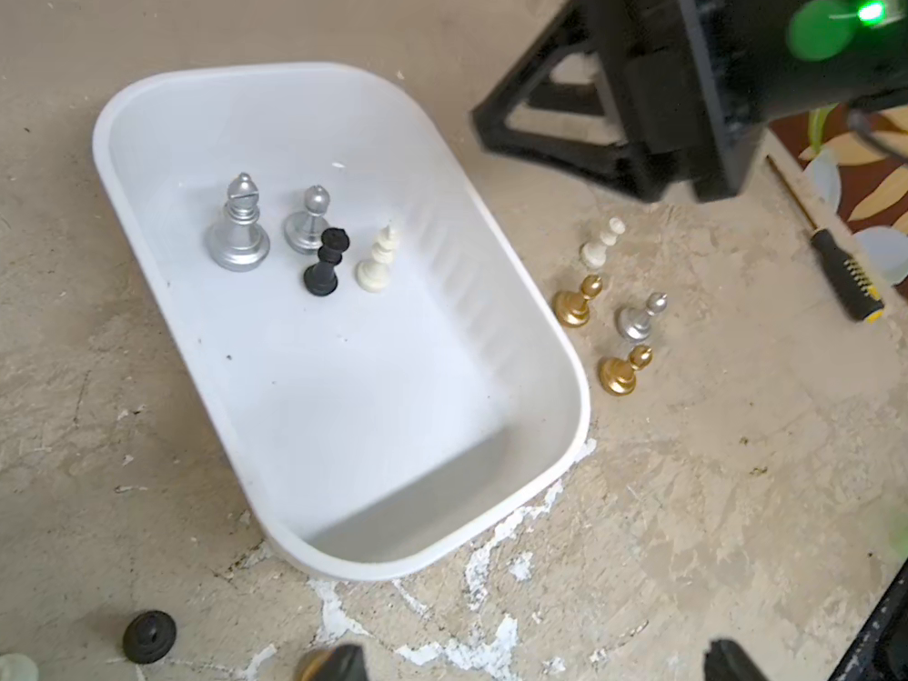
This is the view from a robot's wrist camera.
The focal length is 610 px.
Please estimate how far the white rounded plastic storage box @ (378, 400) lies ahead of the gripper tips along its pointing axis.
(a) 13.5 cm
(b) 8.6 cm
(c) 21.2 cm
(c)

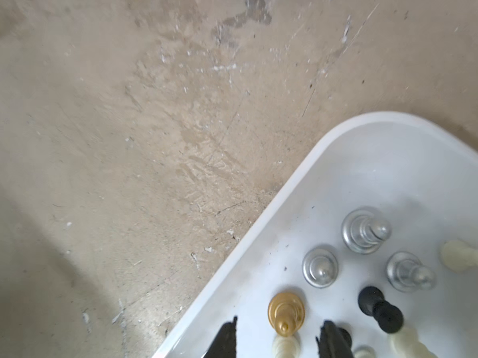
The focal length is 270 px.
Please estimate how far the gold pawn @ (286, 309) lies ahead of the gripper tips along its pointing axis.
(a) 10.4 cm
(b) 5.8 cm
(b)

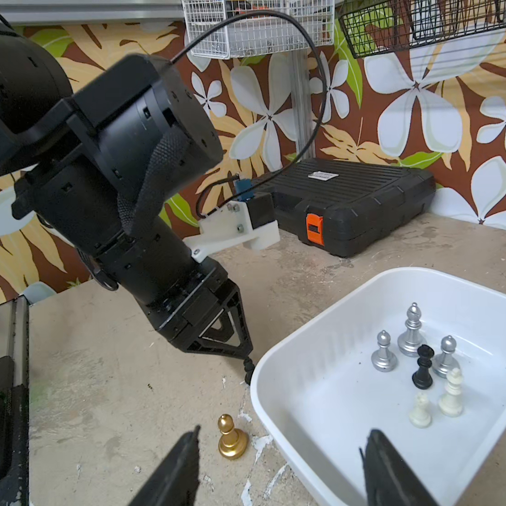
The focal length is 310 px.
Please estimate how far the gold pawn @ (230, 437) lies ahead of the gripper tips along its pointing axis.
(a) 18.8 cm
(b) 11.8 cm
(b)

